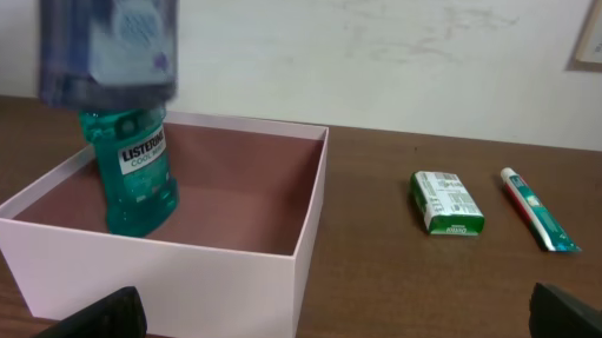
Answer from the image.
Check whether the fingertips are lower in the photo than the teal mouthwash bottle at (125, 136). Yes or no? yes
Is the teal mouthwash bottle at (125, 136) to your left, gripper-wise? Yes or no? yes
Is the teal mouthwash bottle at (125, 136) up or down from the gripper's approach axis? down
